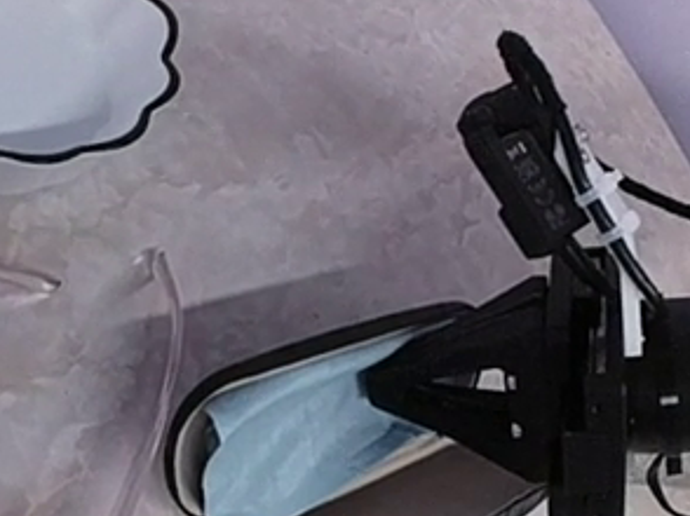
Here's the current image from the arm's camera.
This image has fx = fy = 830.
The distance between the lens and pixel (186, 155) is 36.8 cm.
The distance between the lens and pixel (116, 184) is 33.9 cm.
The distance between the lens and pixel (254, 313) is 34.8 cm.
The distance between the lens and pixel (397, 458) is 33.3 cm.
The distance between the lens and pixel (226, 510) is 28.0 cm.
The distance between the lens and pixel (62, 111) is 33.0 cm.
